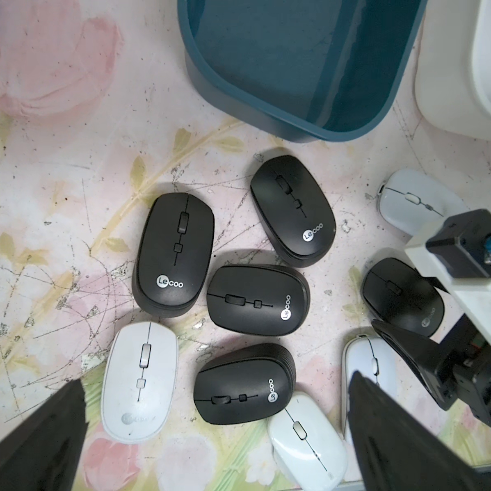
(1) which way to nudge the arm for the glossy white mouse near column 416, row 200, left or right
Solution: right
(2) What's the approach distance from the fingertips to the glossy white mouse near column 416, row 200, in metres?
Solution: 0.191 m
